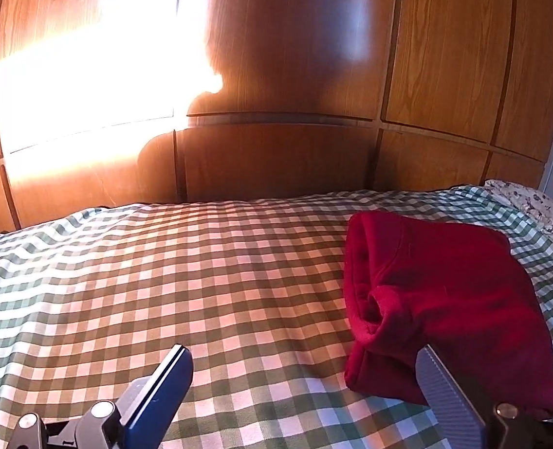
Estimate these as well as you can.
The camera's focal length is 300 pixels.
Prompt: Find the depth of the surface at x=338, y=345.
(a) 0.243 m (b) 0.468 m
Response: a

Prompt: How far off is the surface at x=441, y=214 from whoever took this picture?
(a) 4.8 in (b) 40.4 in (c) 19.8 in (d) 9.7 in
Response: c

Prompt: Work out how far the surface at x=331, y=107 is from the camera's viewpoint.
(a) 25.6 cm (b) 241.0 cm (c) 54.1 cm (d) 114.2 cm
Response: c

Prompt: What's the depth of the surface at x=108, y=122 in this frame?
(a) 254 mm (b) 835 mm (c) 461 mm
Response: c

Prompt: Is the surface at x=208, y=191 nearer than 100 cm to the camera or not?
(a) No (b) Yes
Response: b

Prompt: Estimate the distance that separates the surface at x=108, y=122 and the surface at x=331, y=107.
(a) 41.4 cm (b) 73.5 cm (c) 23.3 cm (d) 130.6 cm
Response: a

